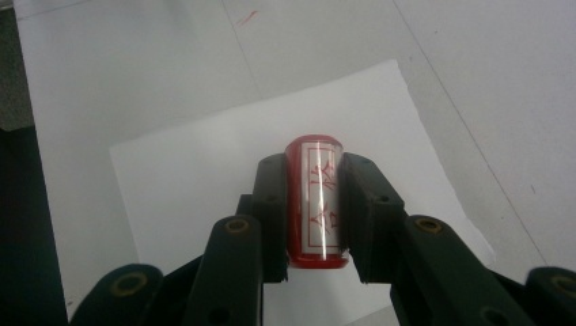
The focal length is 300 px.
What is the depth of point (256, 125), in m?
0.144
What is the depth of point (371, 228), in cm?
7.4
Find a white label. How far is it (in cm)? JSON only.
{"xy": [321, 154], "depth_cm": 9.4}
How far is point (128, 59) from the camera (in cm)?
15.1
